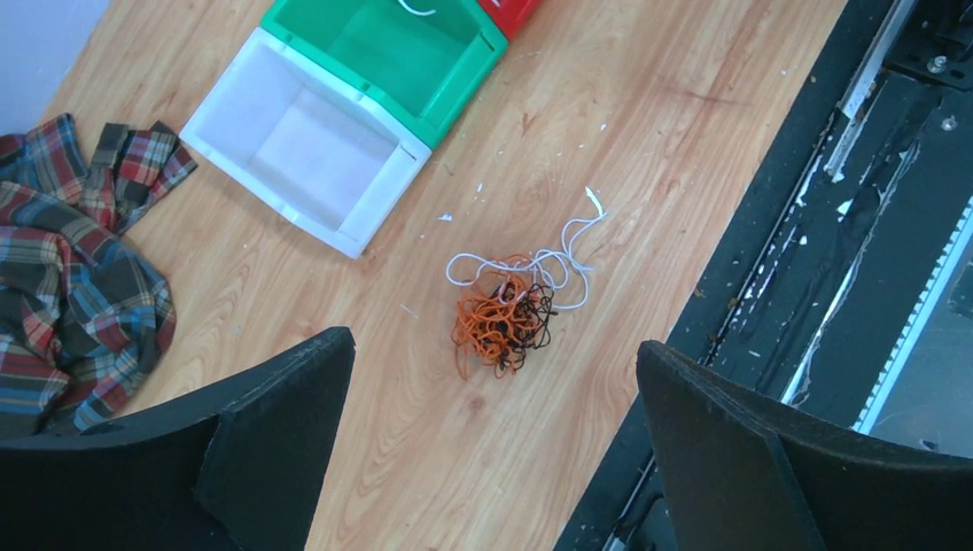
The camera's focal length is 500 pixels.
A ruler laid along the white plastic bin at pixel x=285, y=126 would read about 7.3 inches.
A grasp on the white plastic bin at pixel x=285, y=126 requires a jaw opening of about 4.7 inches.
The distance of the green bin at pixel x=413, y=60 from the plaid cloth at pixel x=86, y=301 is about 15.7 inches.
